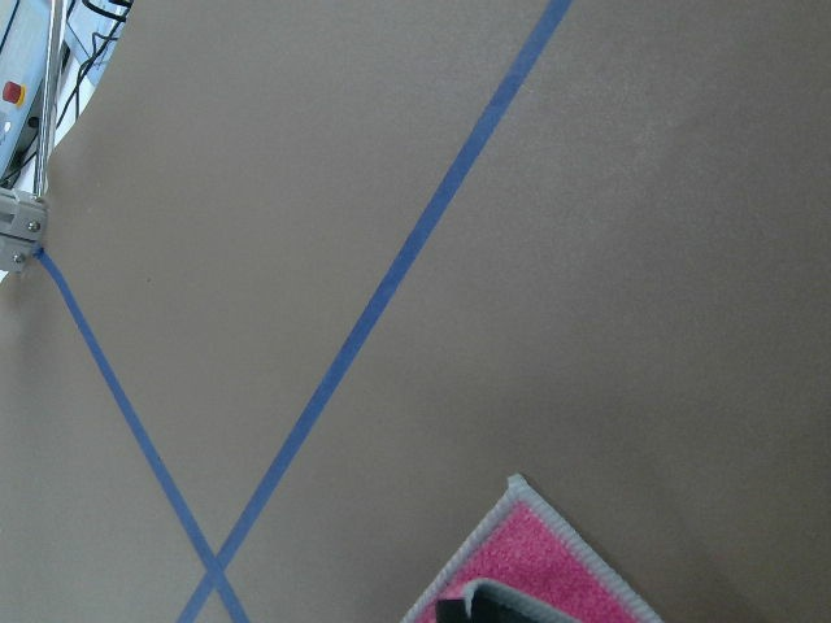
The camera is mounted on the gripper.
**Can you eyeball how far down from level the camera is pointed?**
about 52 deg

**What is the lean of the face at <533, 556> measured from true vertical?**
about 86 deg

